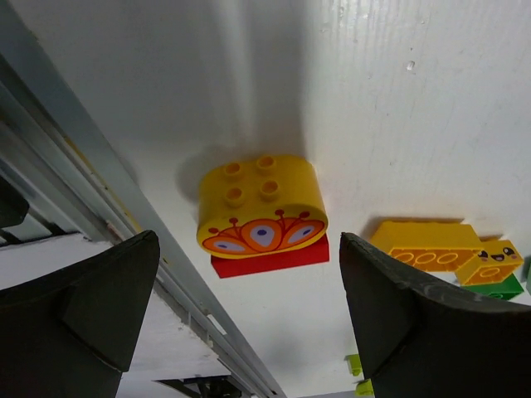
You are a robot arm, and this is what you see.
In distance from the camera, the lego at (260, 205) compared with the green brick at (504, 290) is closer.
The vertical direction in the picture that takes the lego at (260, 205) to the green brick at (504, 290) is down.
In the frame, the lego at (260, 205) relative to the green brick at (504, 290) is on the left.
